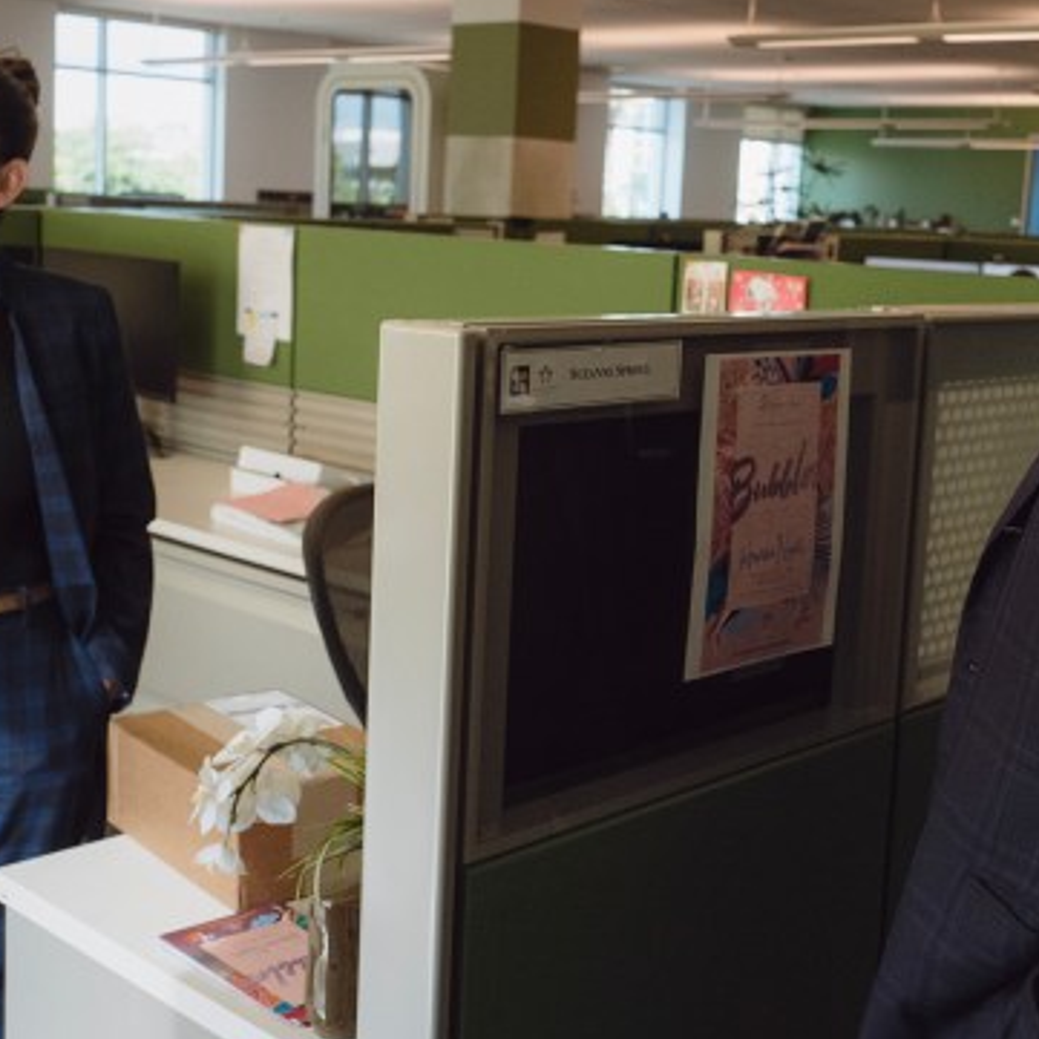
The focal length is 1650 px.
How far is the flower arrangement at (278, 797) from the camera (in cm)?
143.4
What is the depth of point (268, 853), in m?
1.62
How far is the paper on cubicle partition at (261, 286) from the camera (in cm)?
378.9
